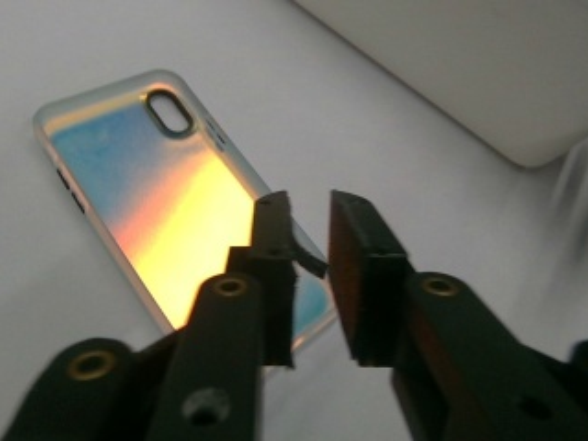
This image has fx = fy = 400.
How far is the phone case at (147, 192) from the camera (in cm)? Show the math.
Actual size ≈ 7.8 cm
Edges: (95, 228), (228, 139)
Size in the image = √((228 − 95)² + (228 − 139)²) = 160 px
Distance from the camera = focal length × actual size ÷ size in the image = 400 × 7.8 ÷ 160 = 19.5 cm
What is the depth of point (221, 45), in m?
0.239
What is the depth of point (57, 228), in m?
0.160
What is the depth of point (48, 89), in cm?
19.2
